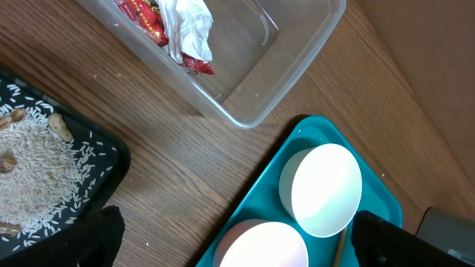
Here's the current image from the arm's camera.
Input: Given the wrist camera frame, should the end effector be moved up or down to point directly at the white bowl at (261, 243)? Reply in plain English.
Output: Down, in its own frame.
Input: how far is the black tray at (116, 159) away from the gripper tips
Measure in mm. Reply in plain English.
Output: Approximately 190mm.
Input: left or right of the gripper, the small white cup at (320, 182)? Reply in plain English.
Output: Right for the small white cup at (320, 182).
Input: Left or right of the gripper: the teal tray at (315, 132)? Reply in plain English.
Output: Right, as far as I can tell.
